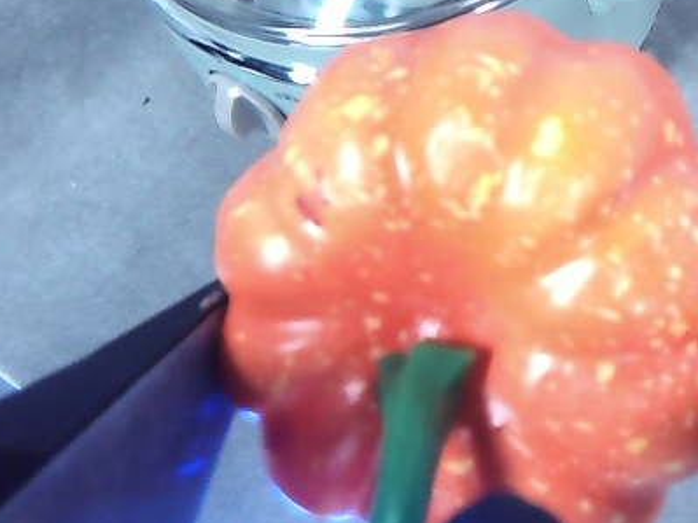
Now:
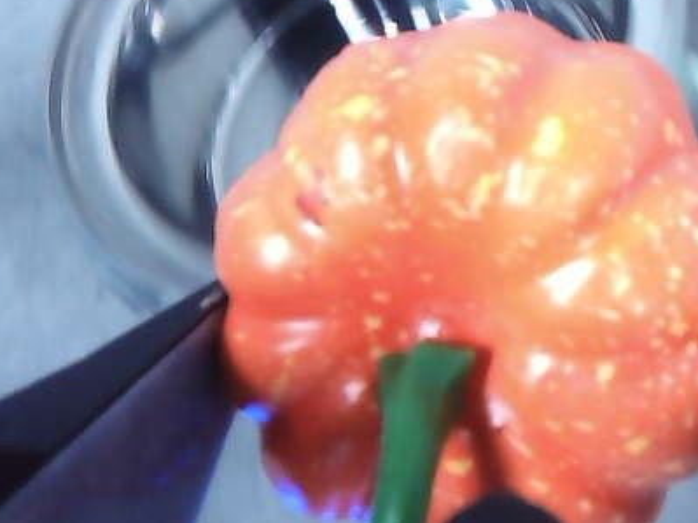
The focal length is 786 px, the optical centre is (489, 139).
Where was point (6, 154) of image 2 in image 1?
out of view
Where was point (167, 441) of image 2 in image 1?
on the gripper
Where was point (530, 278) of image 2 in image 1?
moved
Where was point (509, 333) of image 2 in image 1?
moved
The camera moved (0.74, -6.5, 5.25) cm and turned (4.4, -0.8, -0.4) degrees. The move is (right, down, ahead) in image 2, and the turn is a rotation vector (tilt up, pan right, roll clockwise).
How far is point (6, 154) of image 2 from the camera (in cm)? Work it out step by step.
In image 1: out of view, so can't triangulate
Estimated depth ≈ 46.2 cm
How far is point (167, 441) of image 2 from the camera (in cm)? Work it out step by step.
In image 1: it moves with the camera, so can't triangulate
Estimated depth ≈ 8.6 cm
